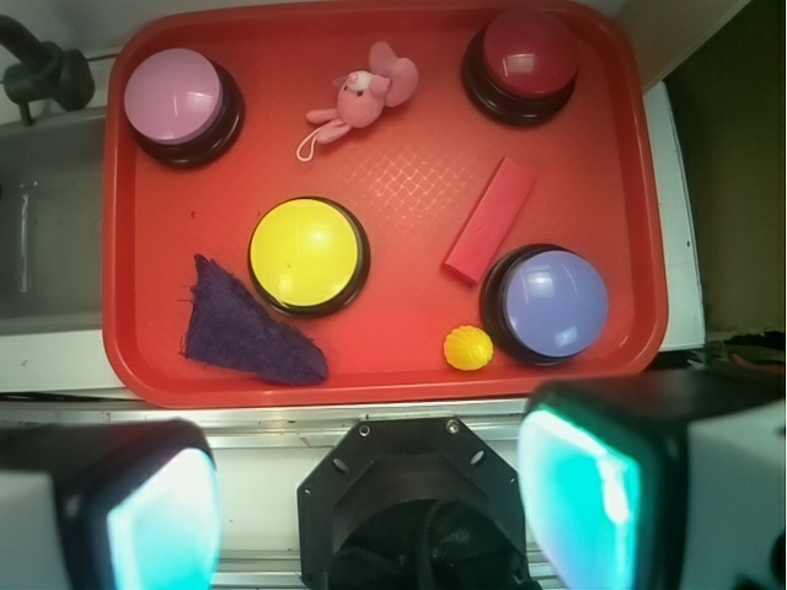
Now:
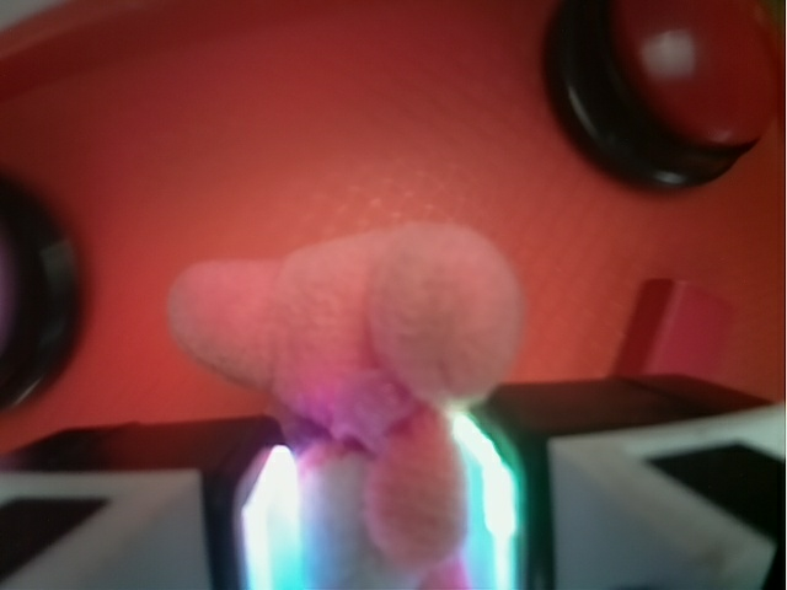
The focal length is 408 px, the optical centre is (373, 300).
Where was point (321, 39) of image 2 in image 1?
[373, 37]
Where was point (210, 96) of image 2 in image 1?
[318, 54]
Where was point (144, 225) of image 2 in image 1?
[276, 104]
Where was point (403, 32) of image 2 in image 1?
[412, 38]
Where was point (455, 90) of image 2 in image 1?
[433, 67]
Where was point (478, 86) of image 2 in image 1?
[445, 67]
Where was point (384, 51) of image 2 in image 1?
[401, 45]
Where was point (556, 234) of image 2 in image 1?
[474, 141]
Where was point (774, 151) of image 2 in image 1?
[624, 120]
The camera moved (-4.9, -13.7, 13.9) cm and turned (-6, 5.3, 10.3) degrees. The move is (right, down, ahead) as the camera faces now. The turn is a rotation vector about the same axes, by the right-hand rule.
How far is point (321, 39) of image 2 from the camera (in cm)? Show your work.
In image 1: (373, 37)
Lens distortion: too large to triangulate
Depth ≈ 14.5 cm
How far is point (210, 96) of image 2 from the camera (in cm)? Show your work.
In image 1: (318, 54)
Lens distortion: too large to triangulate
Depth ≈ 14.2 cm
